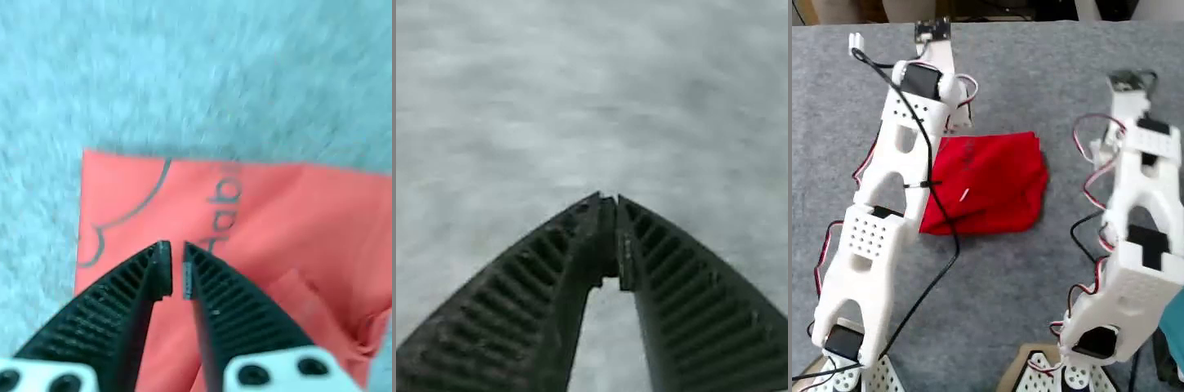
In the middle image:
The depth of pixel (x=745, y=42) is 13.5 centimeters.
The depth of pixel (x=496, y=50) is 13.8 centimeters.
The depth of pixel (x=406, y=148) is 14.6 centimeters.
